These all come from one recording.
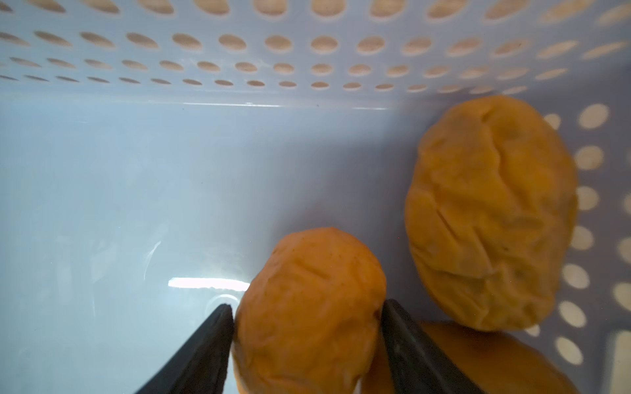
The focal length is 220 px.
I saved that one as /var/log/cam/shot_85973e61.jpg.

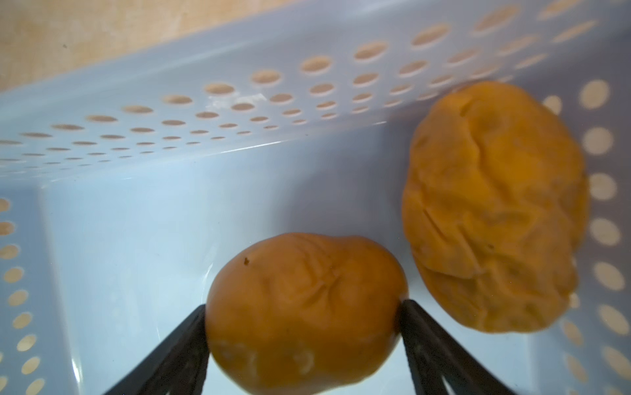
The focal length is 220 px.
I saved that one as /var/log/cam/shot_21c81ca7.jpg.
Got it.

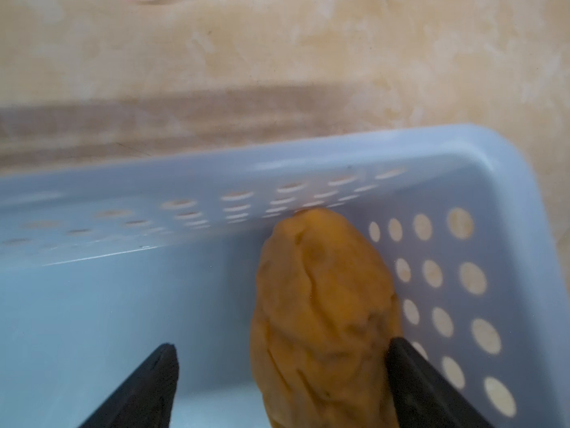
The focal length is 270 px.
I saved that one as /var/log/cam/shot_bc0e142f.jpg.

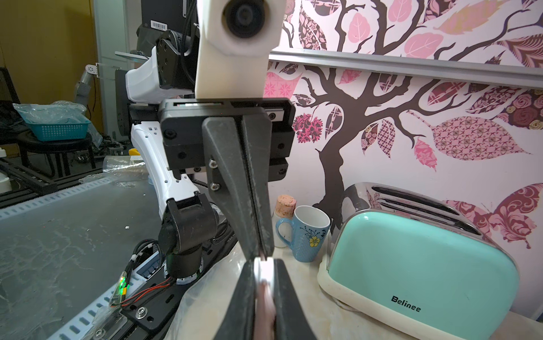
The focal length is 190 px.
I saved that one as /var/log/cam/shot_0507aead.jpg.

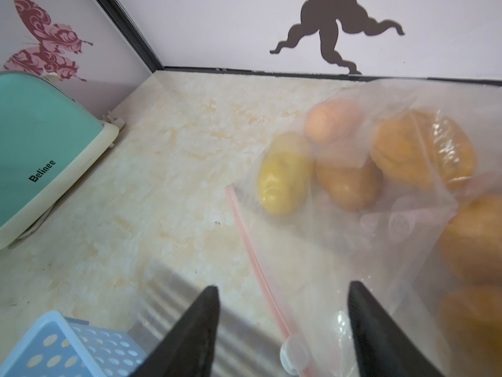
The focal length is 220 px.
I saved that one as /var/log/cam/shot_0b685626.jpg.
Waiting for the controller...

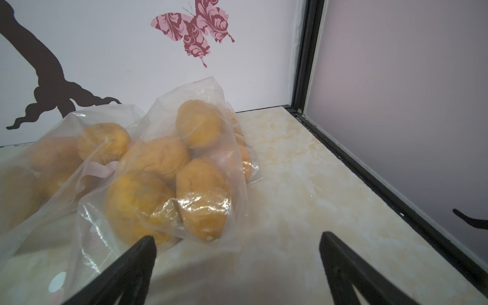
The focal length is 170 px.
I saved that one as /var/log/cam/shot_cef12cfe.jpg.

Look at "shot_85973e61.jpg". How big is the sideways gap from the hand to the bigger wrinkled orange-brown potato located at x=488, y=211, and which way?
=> 62 millimetres right
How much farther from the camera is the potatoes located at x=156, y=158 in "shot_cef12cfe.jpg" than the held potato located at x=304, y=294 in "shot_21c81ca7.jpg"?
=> 128 millimetres
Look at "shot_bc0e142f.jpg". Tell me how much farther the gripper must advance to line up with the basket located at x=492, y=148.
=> about 5 millimetres
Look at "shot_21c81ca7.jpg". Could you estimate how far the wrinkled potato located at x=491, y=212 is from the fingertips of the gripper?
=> about 77 millimetres
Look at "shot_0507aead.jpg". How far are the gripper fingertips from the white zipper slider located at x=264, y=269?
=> about 13 millimetres
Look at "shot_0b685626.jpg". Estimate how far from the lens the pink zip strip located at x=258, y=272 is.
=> about 245 millimetres
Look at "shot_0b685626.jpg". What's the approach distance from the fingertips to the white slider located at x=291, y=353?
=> about 43 millimetres
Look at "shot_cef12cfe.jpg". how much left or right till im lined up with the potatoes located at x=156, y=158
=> 99 millimetres left
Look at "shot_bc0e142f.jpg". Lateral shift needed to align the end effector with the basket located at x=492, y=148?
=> 53 millimetres right
